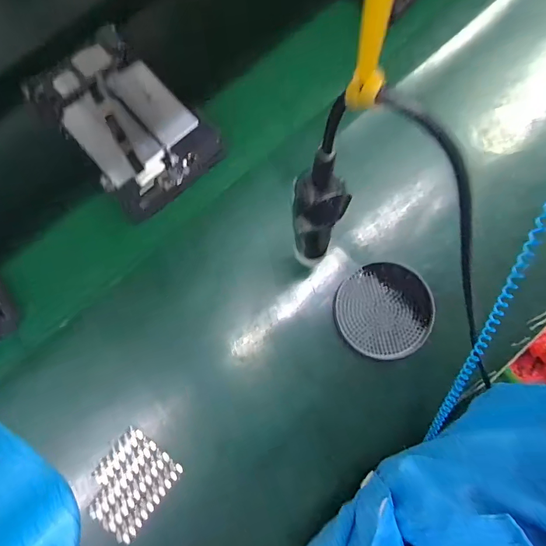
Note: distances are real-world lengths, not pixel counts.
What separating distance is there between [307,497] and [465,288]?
30.3 cm

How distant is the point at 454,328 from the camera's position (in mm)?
450

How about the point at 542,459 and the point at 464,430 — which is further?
the point at 464,430

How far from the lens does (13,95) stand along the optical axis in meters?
0.501

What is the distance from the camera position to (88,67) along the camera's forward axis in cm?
47.1

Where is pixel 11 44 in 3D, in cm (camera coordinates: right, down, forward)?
(-48.8, -42.7, 68.7)

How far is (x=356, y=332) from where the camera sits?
439 mm

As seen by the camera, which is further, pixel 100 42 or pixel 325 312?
pixel 100 42

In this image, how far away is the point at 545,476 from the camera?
20.1cm

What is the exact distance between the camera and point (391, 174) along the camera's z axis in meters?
0.470

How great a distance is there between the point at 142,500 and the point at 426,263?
43.5cm

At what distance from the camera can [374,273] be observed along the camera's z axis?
0.444 m

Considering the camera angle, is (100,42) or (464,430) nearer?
(464,430)

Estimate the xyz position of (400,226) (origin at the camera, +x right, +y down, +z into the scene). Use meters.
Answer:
(0.164, -0.061, 0.474)

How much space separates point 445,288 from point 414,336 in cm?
7.6

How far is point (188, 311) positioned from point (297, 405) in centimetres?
18.1

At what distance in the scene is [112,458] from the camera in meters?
0.416

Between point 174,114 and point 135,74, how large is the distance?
0.079 metres

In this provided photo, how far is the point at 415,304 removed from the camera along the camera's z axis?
43.6cm

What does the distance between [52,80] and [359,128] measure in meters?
0.405

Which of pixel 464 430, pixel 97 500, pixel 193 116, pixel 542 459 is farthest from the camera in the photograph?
pixel 193 116

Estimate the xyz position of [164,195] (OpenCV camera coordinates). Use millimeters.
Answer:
(-134, -96, 451)

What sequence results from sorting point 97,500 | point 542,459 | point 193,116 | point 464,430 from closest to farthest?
point 542,459
point 464,430
point 97,500
point 193,116
